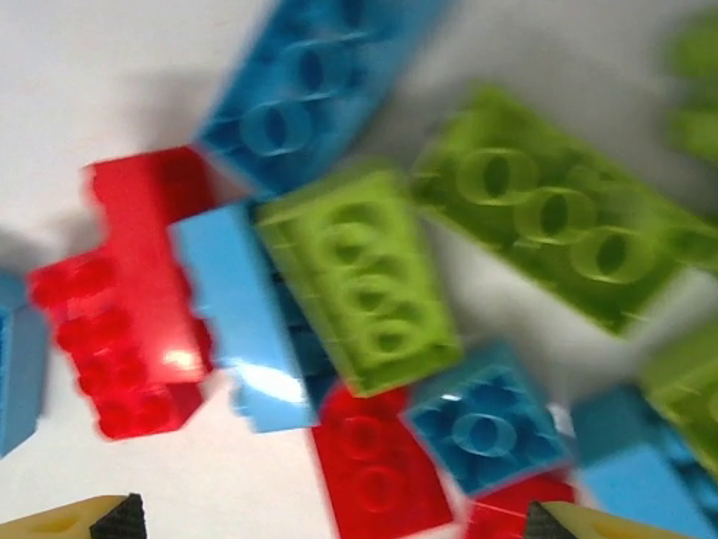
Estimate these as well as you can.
Operator: Measuring each object's horizontal distance from the right edge of the image, which is closer, the green brick at column 344, row 239 or the light blue brick at column 479, row 415?
Robot: the light blue brick
Operator: Filling the blank in 'the light blue brick at column 479, row 415 is to the ___ of the green brick at column 344, row 239', which word makes it true, left or right?
Robot: right
Operator: If this image loads line by line from the top down, which of the green brick at column 344, row 239 or the light blue brick at column 479, row 415 appears on screen first?
Robot: the green brick
